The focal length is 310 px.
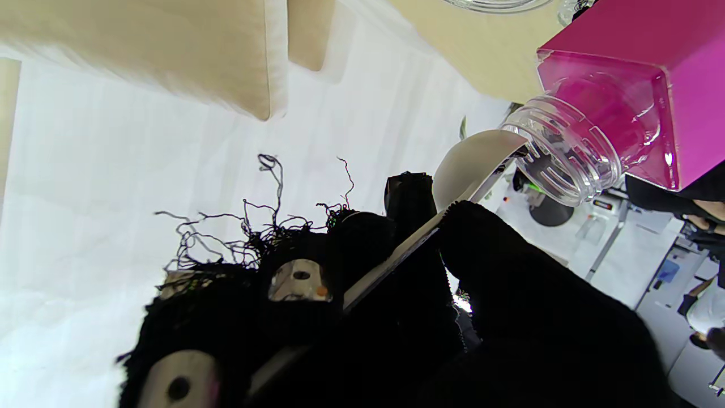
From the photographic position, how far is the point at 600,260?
230.3 centimetres

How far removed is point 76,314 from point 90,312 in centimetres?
1.3

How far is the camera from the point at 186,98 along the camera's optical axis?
0.383m

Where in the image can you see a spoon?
(473, 164)

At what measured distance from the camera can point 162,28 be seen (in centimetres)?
34.5

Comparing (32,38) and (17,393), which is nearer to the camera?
(32,38)

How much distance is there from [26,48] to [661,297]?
14.075ft

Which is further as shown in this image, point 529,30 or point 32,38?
point 529,30

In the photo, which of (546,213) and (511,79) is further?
(546,213)

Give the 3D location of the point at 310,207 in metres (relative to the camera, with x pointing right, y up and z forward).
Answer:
(-0.089, -0.008, 0.585)

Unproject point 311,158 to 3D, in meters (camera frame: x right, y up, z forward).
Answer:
(-0.080, 0.079, 0.548)

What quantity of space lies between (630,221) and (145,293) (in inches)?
111.18

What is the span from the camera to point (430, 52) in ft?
2.224

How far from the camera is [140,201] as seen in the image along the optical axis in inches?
15.31

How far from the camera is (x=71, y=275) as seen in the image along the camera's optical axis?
36.5 centimetres

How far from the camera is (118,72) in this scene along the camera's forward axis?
33.2 centimetres

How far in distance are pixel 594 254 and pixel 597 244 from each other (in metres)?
0.082

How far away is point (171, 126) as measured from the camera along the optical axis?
0.385 m
